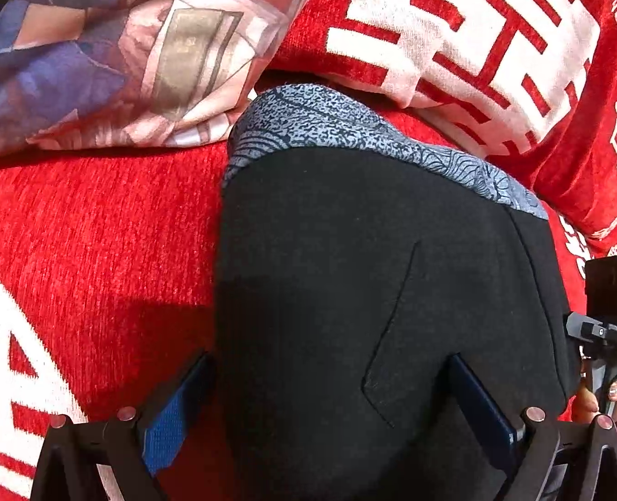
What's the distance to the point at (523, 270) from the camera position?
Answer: roughly 13.9 cm
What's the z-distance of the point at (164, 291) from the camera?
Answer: roughly 11.8 cm
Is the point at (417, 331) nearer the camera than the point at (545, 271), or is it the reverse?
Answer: the point at (417, 331)
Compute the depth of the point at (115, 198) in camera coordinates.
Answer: roughly 12.4 cm
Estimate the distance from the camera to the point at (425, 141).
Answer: roughly 27.6 cm
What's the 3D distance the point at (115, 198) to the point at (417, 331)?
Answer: roughly 15.7 cm
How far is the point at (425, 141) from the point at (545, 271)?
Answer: roughly 18.8 cm
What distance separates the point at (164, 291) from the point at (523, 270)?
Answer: roughly 20.1 cm
